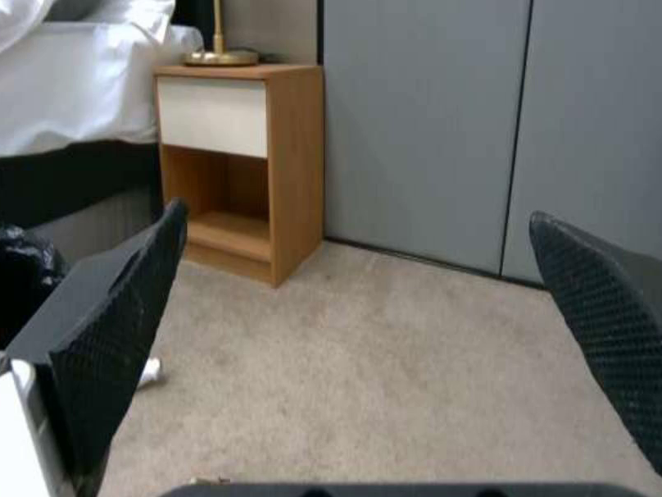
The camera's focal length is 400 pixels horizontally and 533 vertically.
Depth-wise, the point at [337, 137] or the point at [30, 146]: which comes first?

The point at [30, 146] is nearer.

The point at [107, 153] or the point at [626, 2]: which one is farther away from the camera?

the point at [107, 153]

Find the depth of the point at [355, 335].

92.6 cm.

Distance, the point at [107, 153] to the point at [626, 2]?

Looks like 129.4 cm.

